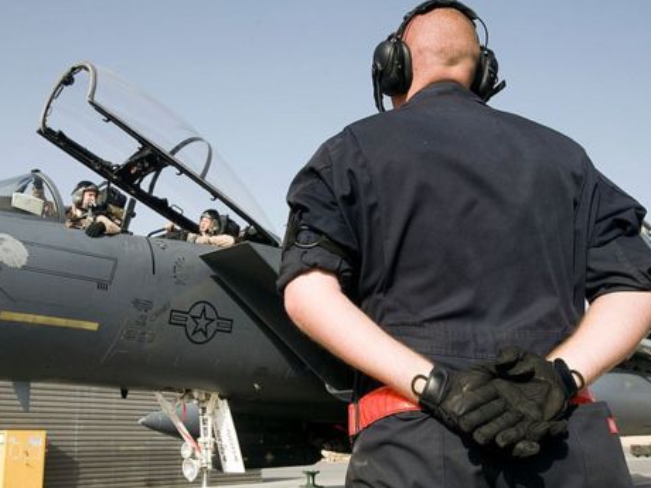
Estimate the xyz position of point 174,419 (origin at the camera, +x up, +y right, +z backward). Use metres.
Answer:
(-1.94, -1.67, -8.33)

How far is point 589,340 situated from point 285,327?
561 cm

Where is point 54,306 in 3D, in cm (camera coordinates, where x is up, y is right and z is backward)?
(-49, -215, -594)

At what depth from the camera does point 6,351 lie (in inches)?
228

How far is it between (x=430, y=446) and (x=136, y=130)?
608 centimetres

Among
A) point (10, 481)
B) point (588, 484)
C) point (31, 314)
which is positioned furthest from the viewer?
point (10, 481)

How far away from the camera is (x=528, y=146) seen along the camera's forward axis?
6.08ft

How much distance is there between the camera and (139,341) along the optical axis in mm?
6484

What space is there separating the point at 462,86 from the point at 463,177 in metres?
0.36

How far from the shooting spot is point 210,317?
6950mm

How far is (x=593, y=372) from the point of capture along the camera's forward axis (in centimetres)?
167

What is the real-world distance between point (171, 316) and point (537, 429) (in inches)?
217

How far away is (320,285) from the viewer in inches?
66.0

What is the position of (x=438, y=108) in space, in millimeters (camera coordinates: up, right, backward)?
(332, 274, -1874)

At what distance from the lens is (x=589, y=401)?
1.71m

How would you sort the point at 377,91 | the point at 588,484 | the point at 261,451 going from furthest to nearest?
the point at 261,451
the point at 377,91
the point at 588,484

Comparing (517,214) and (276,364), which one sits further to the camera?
(276,364)

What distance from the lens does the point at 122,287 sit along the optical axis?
6.36 m

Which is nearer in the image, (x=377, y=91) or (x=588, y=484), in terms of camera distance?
(x=588, y=484)

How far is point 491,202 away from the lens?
173 cm

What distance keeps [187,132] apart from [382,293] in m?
6.11

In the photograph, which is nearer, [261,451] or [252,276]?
[252,276]

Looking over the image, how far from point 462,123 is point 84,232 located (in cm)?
520
